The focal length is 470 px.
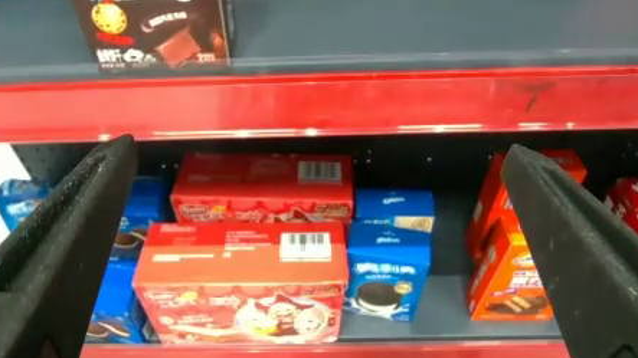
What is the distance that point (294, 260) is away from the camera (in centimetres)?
51.3

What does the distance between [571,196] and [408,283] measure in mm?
474

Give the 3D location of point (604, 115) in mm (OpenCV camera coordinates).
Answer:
(178, -40, 310)

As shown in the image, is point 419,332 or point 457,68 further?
point 419,332

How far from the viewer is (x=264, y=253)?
51.7cm

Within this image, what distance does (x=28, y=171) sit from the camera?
0.696 meters

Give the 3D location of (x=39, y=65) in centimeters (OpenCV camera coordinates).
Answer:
(-18.8, -7.7, 30.3)

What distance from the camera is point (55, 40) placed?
32.2 cm

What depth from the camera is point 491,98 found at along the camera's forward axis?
0.980 feet

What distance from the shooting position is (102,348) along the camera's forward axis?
0.570 metres

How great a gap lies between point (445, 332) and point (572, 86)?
1.337 ft

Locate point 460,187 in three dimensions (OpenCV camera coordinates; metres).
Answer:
(0.221, 0.014, 0.766)

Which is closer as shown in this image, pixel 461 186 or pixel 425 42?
pixel 425 42

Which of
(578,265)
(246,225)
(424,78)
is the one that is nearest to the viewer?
(578,265)

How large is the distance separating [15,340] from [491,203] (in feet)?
1.949

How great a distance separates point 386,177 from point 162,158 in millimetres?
354

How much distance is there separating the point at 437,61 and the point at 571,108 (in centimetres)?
8.8

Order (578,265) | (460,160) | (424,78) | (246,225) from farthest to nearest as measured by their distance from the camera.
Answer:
1. (460,160)
2. (246,225)
3. (424,78)
4. (578,265)

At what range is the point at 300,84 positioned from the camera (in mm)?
293

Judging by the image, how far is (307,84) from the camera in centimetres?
29.3

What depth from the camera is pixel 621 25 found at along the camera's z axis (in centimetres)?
34.1

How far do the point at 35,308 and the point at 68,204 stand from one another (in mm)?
28

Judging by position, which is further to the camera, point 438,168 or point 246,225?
point 438,168
